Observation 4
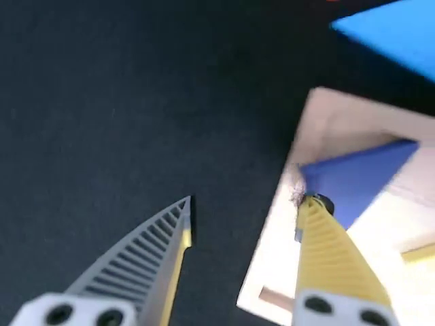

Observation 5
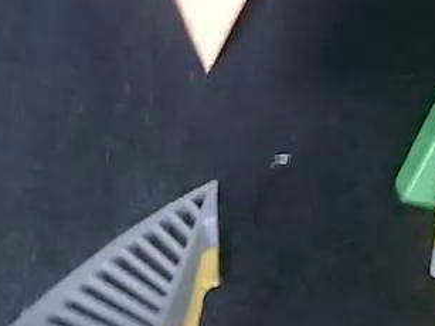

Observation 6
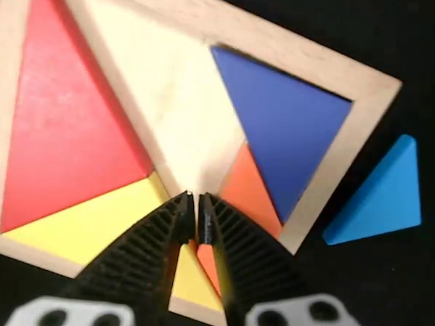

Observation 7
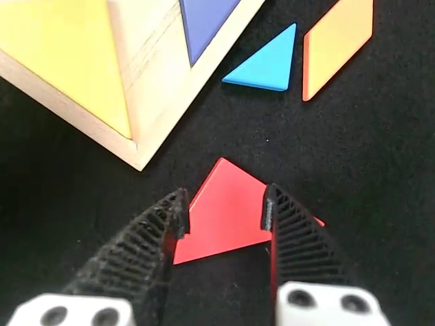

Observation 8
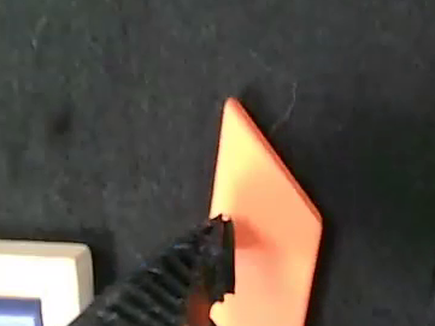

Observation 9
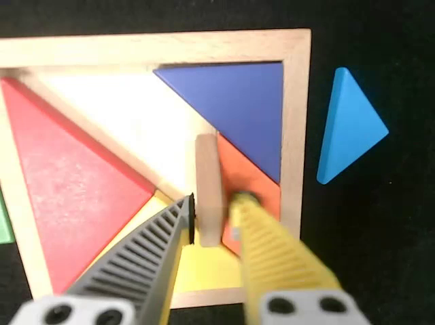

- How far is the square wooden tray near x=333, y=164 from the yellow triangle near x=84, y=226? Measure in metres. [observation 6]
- Measured in 3D, the distance from the square wooden tray near x=333, y=164 to the yellow triangle near x=84, y=226 is 0.099 m.
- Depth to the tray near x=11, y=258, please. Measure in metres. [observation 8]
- The distance from the camera to the tray near x=11, y=258 is 0.140 m.
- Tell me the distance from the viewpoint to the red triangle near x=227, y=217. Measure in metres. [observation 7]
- The red triangle near x=227, y=217 sits 0.166 m from the camera.
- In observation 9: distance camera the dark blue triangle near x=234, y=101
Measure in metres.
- The dark blue triangle near x=234, y=101 is at a depth of 0.113 m.
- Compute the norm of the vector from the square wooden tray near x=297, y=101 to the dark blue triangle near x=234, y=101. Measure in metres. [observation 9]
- Between the square wooden tray near x=297, y=101 and the dark blue triangle near x=234, y=101, the distance is 0.023 m.
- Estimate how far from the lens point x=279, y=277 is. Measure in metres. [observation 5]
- The distance between the camera and point x=279, y=277 comes out to 0.179 m.
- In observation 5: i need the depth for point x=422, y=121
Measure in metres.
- Point x=422, y=121 sits 0.149 m from the camera.
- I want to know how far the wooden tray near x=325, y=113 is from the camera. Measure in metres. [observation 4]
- The wooden tray near x=325, y=113 lies at roughly 0.121 m from the camera.
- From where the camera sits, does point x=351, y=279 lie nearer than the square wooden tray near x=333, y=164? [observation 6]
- Nope
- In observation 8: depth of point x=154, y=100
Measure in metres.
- Point x=154, y=100 sits 0.128 m from the camera.
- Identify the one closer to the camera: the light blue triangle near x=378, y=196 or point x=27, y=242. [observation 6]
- The light blue triangle near x=378, y=196 and point x=27, y=242 differ in depth, and the closer of them is the light blue triangle near x=378, y=196.
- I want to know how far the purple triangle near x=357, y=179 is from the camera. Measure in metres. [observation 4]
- The purple triangle near x=357, y=179 appears at a camera distance of 0.124 m.
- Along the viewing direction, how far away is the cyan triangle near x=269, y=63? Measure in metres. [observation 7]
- The distance between the lens and the cyan triangle near x=269, y=63 is 0.160 m.
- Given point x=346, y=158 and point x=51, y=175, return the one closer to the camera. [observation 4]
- Comparing point x=346, y=158 with point x=51, y=175, the nearer to the camera is point x=346, y=158.
